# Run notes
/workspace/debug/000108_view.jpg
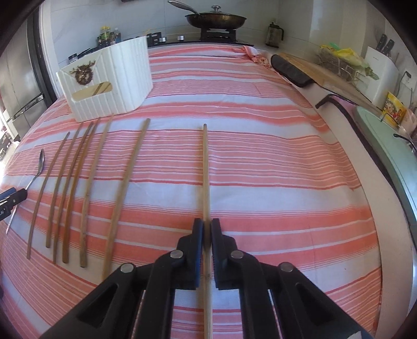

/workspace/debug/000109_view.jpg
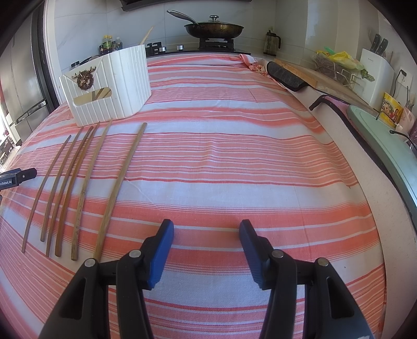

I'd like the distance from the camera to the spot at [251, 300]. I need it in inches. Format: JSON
{"answer_in": 3.3}

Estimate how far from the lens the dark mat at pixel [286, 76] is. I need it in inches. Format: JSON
{"answer_in": 12.0}

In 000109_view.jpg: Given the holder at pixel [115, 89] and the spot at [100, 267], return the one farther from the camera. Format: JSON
{"answer": "holder at pixel [115, 89]"}

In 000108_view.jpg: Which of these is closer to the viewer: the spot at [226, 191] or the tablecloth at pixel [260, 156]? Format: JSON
{"answer": "spot at [226, 191]"}

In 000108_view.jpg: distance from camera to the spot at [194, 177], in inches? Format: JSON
{"answer_in": 6.1}

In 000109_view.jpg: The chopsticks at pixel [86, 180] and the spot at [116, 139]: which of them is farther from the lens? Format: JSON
{"answer": "spot at [116, 139]"}

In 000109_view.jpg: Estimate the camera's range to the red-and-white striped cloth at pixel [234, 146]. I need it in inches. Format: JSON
{"answer_in": 7.3}

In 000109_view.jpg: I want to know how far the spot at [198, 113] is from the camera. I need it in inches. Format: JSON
{"answer_in": 9.4}

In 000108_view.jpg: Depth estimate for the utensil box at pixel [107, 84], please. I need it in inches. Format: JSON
{"answer_in": 7.2}

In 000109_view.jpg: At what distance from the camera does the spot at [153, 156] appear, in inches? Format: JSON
{"answer_in": 7.0}

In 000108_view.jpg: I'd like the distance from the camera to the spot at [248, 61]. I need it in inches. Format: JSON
{"answer_in": 17.4}

